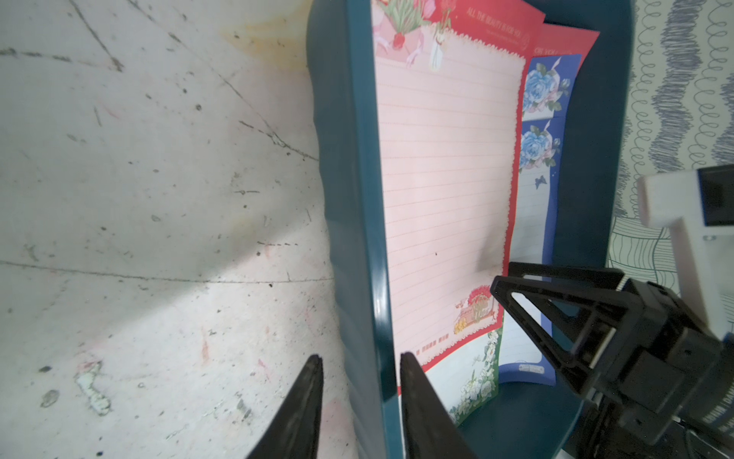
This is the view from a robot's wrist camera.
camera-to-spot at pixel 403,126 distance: 154 millimetres
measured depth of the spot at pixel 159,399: 117 millimetres
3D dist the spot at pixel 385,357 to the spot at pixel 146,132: 121 millimetres
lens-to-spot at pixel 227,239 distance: 123 millimetres
